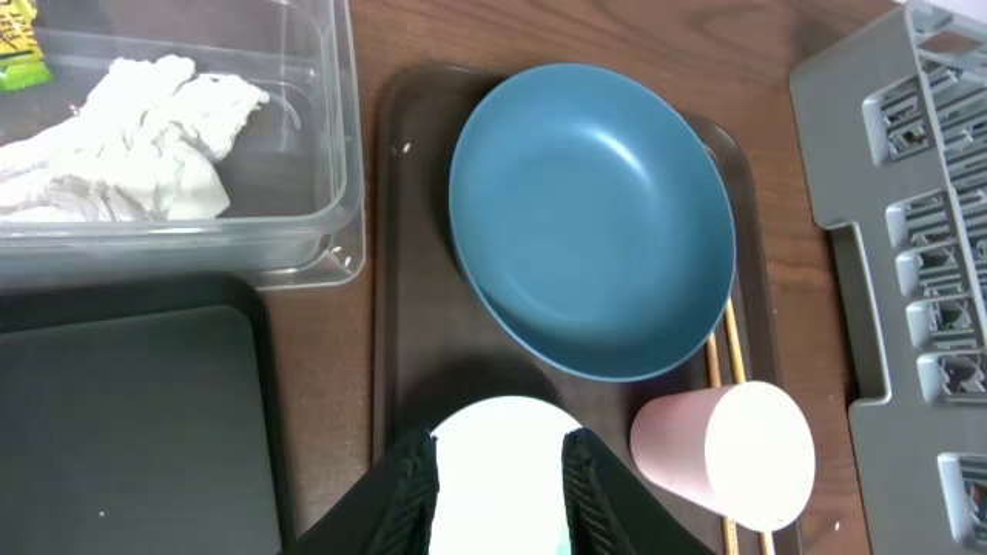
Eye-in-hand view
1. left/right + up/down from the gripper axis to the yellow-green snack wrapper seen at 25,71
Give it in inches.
To center the yellow-green snack wrapper seen at 25,71 on the tool axis, the gripper moves 9.0 in left and 2.2 in up.
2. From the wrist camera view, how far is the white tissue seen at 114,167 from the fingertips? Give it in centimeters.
My estimate: 25.0 cm.
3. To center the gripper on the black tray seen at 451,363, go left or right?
Hmm, left.
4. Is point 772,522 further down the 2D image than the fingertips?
Yes.
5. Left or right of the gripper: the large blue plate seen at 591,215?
Right, I think.
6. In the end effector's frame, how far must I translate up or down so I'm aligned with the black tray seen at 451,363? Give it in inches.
The TCP, moving up or down in the gripper's own frame to center on the black tray seen at 451,363, needs to go 4.2 in down.
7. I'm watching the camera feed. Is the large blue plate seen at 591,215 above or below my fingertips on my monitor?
The large blue plate seen at 591,215 appears above the fingertips in the 2D image.
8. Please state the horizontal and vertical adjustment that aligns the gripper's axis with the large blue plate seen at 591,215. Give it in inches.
The alignment correction needed for the large blue plate seen at 591,215 in gripper coordinates is 2.6 in right and 1.8 in down.
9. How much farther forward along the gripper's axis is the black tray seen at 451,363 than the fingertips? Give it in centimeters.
Still 17.8 cm.
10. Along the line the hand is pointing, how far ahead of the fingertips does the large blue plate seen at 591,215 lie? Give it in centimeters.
Around 27.1 cm to go.
